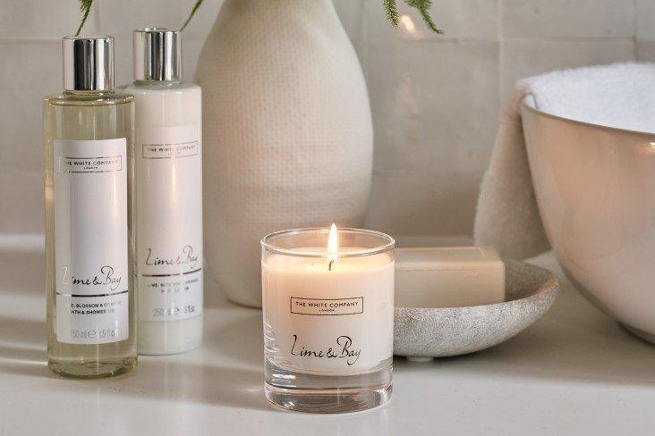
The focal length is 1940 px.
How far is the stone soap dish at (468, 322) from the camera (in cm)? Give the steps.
Edge pixels: (393, 350), (558, 278)
Actual size: about 10.7 cm
Apparent size = sqrt((558 - 393)^2 + (350 - 278)^2) = 180 px
Depth = focal length * actual size / apparent size = 1940 * 10.7 / 180 = 115.3 cm
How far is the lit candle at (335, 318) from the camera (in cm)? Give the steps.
Edge pixels: (335, 224), (334, 413)
Actual size: about 10.7 cm
Apparent size = sqrt((335 - 334)^2 + (413 - 224)^2) = 189 px
Depth = focal length * actual size / apparent size = 1940 * 10.7 / 189 = 109.8 cm
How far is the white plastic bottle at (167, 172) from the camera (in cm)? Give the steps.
Edge pixels: (161, 28), (169, 354)
Actual size: about 19.9 cm
Apparent size = sqrt((169 - 161)^2 + (354 - 28)^2) = 326 px
Depth = focal length * actual size / apparent size = 1940 * 19.9 / 326 = 118.4 cm
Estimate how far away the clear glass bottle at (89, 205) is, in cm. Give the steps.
Edge pixels: (87, 38), (91, 377)
Actual size: about 19.8 cm
Apparent size = sqrt((91 - 87)^2 + (377 - 38)^2) = 339 px
Depth = focal length * actual size / apparent size = 1940 * 19.8 / 339 = 113.3 cm
